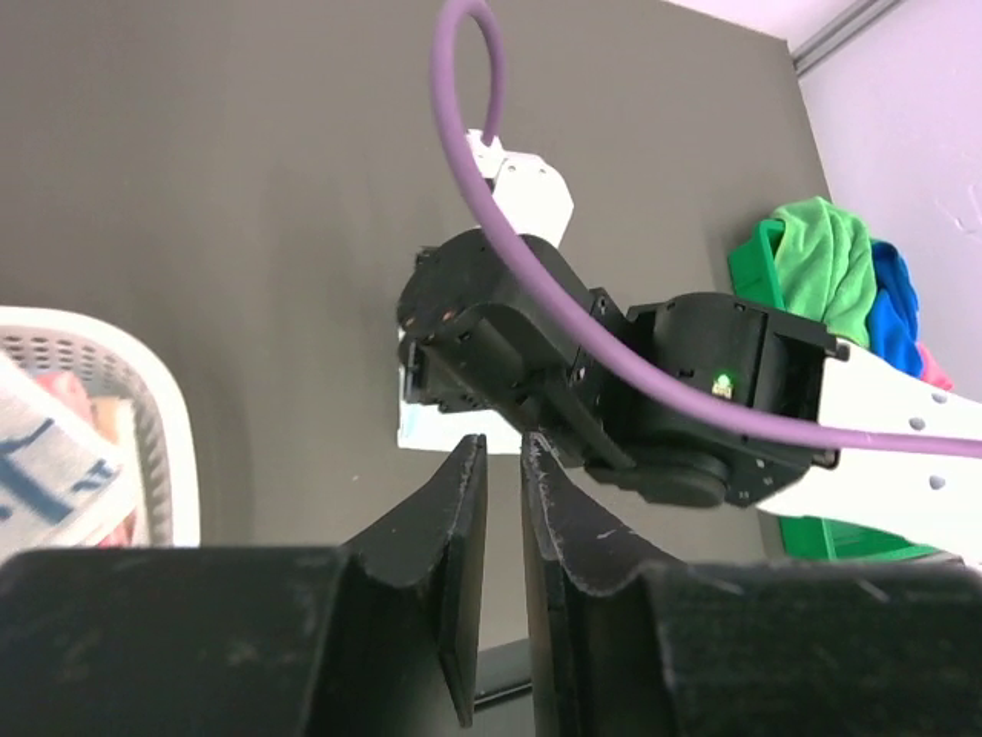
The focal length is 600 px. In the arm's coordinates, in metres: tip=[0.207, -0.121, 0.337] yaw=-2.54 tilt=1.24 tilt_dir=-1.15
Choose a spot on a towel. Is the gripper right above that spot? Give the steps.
Towel: at (59, 467)
Going straight down, the gripper lands at: (296, 525)
Offset right in the image ≈ -0.129 m
Offset up in the image ≈ 0.016 m
Image right, in the arm's axes = (cos(yaw), sin(yaw)) = (cos(-2.54), sin(-2.54)) = (-0.824, -0.566)
Image up, in the arm's axes = (-sin(yaw), cos(yaw)) = (0.566, -0.824)
Move = offset right × image right + offset up × image up = -0.129 × (-0.824, -0.566) + 0.016 × (0.566, -0.824) = (0.115, 0.060) m
Target = tip + move = (0.207, -0.121) + (0.115, 0.060) = (0.322, -0.061) m
Length of the move = √(0.115² + 0.060²) = 0.130 m
Lined up (within 0.02 m)? 0.130 ≥ 0.02, so no
